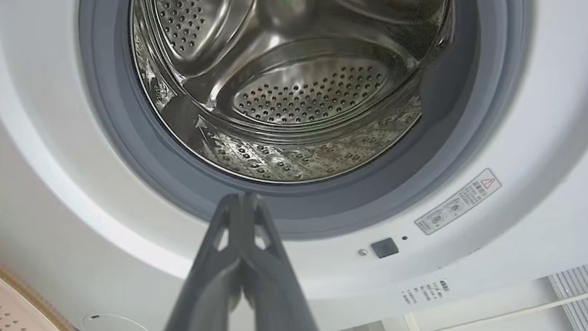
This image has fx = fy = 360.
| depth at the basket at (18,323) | 347 mm. |
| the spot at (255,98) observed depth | 720 mm. |
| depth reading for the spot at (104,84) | 296 mm. |
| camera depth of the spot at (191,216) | 378 mm. |
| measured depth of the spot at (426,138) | 356 mm. |
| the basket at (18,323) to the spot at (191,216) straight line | 228 mm. |
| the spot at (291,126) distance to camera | 748 mm. |
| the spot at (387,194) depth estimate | 354 mm. |
